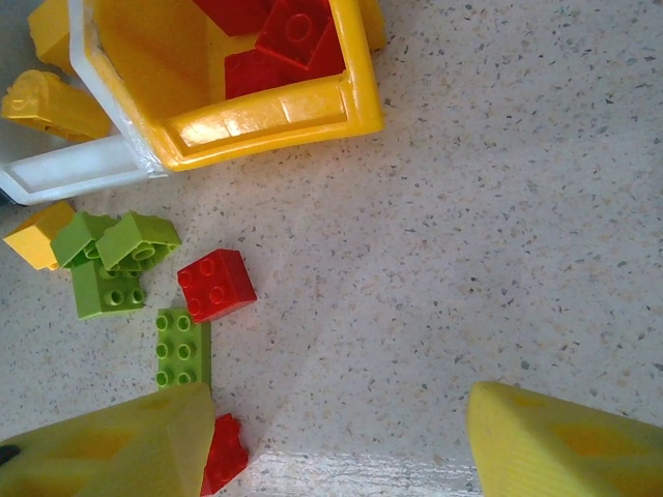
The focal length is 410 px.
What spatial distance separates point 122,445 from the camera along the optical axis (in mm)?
65

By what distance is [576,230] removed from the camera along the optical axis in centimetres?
17.7

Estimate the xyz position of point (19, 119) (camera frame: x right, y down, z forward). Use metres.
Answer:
(-0.185, -0.079, 0.237)

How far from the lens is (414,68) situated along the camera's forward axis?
0.677 feet

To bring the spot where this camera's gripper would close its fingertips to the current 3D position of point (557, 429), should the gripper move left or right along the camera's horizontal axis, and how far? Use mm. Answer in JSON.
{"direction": "right", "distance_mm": 37}

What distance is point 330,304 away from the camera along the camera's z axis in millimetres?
215

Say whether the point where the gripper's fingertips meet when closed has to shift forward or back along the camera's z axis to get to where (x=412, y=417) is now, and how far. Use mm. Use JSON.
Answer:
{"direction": "forward", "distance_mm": 104}

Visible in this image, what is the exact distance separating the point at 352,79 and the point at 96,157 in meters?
0.15

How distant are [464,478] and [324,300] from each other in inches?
4.23

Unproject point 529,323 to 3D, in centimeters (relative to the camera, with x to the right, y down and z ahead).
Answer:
(8.9, 3.2, 18.2)

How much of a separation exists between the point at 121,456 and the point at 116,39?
187 millimetres

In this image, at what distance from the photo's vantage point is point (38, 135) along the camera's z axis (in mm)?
260

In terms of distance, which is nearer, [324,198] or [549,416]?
[549,416]

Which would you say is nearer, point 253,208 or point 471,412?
point 471,412

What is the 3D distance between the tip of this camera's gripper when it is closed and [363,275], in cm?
12.0

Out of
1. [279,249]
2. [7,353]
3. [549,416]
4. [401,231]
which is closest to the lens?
[549,416]

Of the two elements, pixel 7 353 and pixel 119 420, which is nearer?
pixel 119 420

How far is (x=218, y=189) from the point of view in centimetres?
24.3

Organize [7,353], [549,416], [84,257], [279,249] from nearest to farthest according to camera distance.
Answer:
[549,416]
[279,249]
[84,257]
[7,353]

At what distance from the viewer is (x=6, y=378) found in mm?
299

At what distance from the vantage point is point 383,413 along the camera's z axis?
0.20m

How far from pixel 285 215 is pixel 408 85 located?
0.09 meters

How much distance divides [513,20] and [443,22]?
0.107 feet

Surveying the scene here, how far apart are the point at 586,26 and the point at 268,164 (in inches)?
6.60

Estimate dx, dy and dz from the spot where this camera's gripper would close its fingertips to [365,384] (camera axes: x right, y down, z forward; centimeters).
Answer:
(1.5, 3.3, 11.3)

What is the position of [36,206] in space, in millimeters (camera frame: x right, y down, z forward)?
(-220, -34, 298)

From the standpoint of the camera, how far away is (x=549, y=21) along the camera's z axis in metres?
0.19
